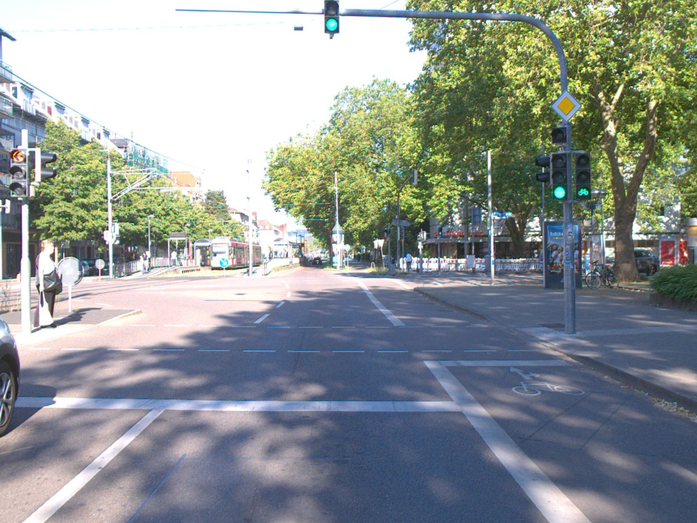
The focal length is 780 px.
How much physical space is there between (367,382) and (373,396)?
95 centimetres

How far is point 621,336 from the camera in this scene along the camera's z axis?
13428 millimetres

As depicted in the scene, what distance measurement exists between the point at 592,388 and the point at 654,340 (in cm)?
421

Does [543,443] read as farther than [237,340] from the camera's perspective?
No

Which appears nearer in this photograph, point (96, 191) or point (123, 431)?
point (123, 431)

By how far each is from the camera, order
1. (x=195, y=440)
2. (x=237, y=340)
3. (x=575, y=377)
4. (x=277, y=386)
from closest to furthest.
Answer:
(x=195, y=440), (x=277, y=386), (x=575, y=377), (x=237, y=340)

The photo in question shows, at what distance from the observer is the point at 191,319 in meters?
18.0

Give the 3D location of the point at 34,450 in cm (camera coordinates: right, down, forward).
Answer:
(-247, 142, 616)

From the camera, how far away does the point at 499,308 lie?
798 inches

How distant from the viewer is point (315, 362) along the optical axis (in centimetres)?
1102

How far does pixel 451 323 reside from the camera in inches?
677

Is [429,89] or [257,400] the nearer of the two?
[257,400]

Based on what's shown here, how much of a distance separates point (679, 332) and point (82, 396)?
10.0 meters

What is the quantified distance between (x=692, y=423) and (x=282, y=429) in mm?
3828

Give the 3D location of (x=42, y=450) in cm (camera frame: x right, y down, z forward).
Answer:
(-242, 142, 617)

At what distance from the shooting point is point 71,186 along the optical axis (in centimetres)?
7107

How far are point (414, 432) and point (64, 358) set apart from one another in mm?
6330

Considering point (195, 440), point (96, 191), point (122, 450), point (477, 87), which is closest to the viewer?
point (122, 450)

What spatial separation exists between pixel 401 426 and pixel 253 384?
8.90 ft

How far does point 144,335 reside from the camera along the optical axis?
47.5 ft

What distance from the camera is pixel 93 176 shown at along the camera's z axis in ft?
238

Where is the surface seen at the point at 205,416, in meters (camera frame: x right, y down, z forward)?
(-1.37, 1.42, 7.48)

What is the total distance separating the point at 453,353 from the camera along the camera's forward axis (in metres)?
12.1
